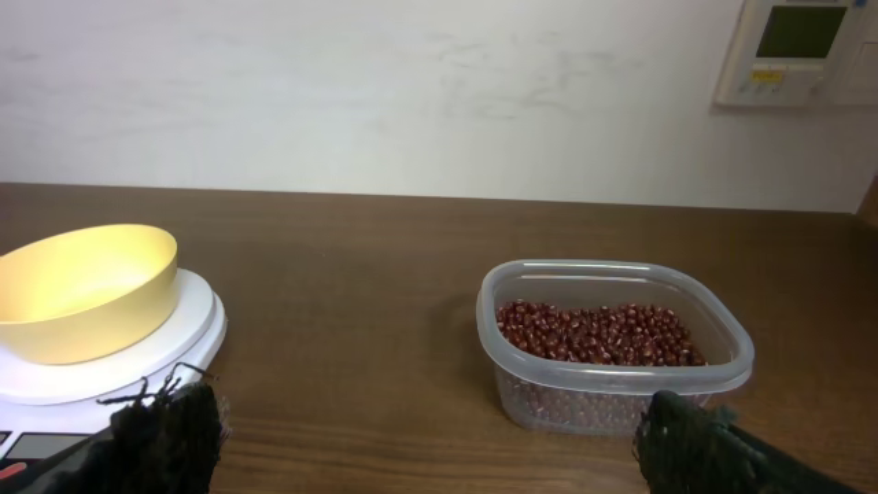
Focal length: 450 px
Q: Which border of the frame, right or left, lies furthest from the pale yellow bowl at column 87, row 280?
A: Right.
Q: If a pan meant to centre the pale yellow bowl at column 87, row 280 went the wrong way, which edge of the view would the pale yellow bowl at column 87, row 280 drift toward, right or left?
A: Left.
